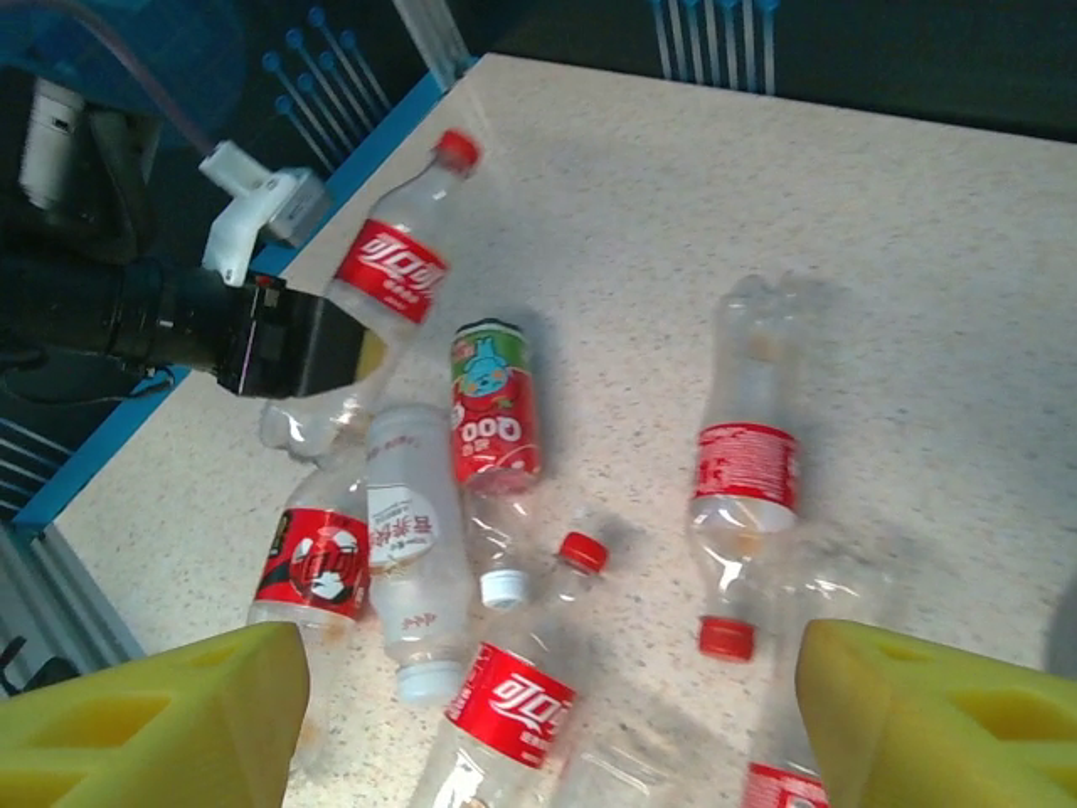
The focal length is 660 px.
[request] So how far away from us is the red cap at x=727, y=640 in this picture?
[reply] 345 mm.
[request] How wide do my fingers need to spread to hold the red cap at x=727, y=640?
[reply] 28 mm.
